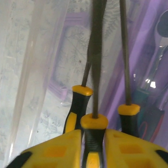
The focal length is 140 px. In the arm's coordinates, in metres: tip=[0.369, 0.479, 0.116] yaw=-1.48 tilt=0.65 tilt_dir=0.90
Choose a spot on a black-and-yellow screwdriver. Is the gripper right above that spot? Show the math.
Black-and-yellow screwdriver: pixel (92, 123)
Going straight down, the gripper lands at: (93, 136)
Error right in the picture ≈ 0.004 m
Error up in the picture ≈ 0.013 m
Picture right, in the arm's axes = (cos(yaw), sin(yaw)) = (cos(-1.48), sin(-1.48)) = (0.091, -0.996)
Picture up, in the arm's axes = (-sin(yaw), cos(yaw)) = (0.996, 0.091)
Move = error right · picture right + error up · picture up = 0.004 · (0.091, -0.996) + 0.013 · (0.996, 0.091) = (0.013, -0.003) m
New position = tip + move = (0.369, 0.479) + (0.013, -0.003) = (0.382, 0.476) m
Distance to move = √(0.013² + (-0.003)²) = 0.013 m
Lined up (within 0.02 m)? 0.013 < 0.02, so yes
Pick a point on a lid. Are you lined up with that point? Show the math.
Lid: pixel (24, 81)
Going straight down, the gripper lands at: (93, 136)
Error right in the picture ≈ -0.204 m
Error up in the picture ≈ 0.043 m
Picture right, in the arm's axes = (cos(yaw), sin(yaw)) = (cos(-1.48), sin(-1.48)) = (0.091, -0.996)
Picture up, in the arm's axes = (-sin(yaw), cos(yaw)) = (0.996, 0.091)
Move = error right · picture right + error up · picture up = -0.204 · (0.091, -0.996) + 0.043 · (0.996, 0.091) = (0.024, 0.207) m
New position = tip + move = (0.369, 0.479) + (0.024, 0.207) = (0.393, 0.686) m
Distance to move = √(0.024² + 0.207²) = 0.208 m
Lined up (within 0.02 m)? 0.208 ≥ 0.02, so no
